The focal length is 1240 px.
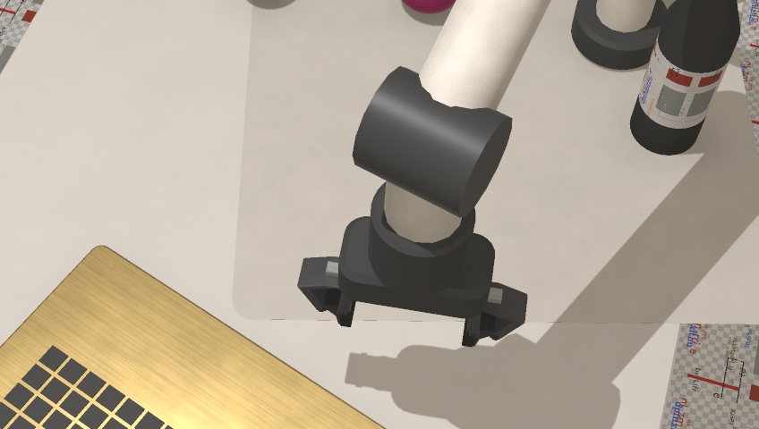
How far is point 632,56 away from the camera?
110.4 cm

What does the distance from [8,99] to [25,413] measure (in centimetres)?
30.7

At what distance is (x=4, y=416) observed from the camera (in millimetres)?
923

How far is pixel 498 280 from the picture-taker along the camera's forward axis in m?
1.008

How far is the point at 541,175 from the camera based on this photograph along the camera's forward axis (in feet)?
3.485

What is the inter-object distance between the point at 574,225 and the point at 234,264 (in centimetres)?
28.4

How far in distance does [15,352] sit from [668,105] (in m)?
0.557

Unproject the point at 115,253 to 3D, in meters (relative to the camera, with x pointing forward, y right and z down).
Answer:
(0.999, -0.213, 0.031)

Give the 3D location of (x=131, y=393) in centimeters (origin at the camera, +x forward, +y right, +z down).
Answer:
(93.6, -18.7, 13.5)

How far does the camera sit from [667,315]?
99.4cm

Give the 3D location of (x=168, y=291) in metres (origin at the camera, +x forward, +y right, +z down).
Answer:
(0.982, -0.167, 0.061)

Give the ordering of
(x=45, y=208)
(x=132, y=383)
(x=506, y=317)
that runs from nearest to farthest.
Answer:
(x=506, y=317)
(x=132, y=383)
(x=45, y=208)

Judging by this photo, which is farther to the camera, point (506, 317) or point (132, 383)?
point (132, 383)

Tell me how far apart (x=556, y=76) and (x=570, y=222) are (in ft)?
0.508

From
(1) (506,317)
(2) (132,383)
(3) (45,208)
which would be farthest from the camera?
(3) (45,208)

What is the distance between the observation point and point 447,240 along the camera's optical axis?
2.489 feet

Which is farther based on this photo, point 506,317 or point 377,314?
point 377,314

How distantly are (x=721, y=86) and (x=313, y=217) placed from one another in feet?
1.282

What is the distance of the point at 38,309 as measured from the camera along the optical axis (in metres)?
0.971

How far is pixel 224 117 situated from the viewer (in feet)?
3.566

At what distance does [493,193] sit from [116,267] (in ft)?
1.044

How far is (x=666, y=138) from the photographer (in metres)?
1.056
